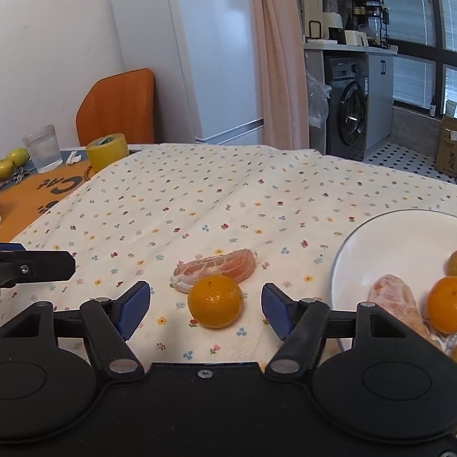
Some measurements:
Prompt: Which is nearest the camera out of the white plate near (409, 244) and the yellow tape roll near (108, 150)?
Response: The white plate

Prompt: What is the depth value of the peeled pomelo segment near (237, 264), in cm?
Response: Approx. 21.7 cm

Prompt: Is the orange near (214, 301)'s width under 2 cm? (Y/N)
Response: N

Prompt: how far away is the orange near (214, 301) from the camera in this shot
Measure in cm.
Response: Approx. 18.0 cm

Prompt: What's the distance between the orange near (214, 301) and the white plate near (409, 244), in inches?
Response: Approx. 6.9 in

